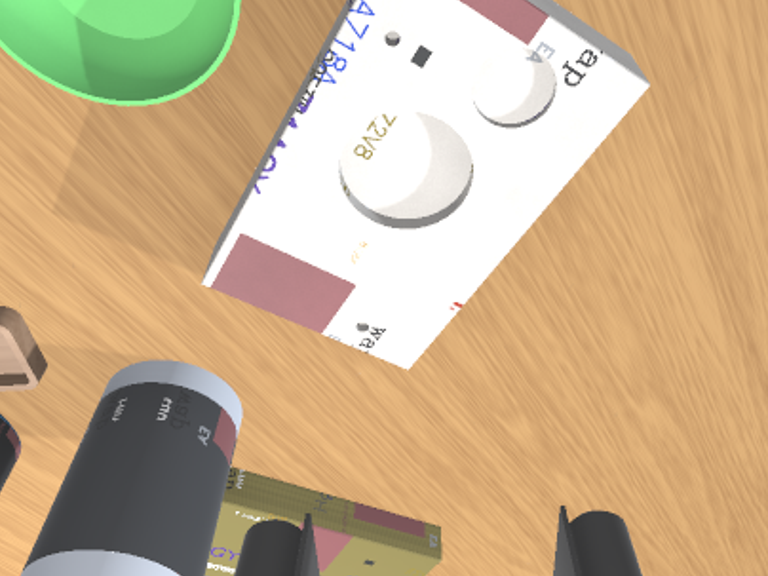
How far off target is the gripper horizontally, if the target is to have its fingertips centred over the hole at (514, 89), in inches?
1.5 inches
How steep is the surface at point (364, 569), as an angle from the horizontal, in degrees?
0°
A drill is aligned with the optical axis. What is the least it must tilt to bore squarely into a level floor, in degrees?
39°
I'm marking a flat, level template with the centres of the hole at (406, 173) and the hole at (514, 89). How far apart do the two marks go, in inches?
1.9 inches
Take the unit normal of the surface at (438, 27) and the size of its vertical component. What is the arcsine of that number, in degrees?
90°
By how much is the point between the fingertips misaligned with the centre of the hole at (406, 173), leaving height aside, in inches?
0.4 inches
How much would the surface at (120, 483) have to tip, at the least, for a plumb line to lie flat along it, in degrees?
0°
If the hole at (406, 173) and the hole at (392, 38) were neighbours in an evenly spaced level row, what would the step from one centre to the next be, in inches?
1.9 inches
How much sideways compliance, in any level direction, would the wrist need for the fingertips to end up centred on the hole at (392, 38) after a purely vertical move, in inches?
1.7 inches
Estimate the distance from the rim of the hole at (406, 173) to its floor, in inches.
0.3 inches
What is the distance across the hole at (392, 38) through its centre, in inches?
0.2 inches
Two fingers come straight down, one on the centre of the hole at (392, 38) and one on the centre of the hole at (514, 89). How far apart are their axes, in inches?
1.7 inches
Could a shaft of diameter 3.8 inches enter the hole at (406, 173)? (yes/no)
No
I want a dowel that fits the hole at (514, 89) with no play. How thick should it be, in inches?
1.1 inches
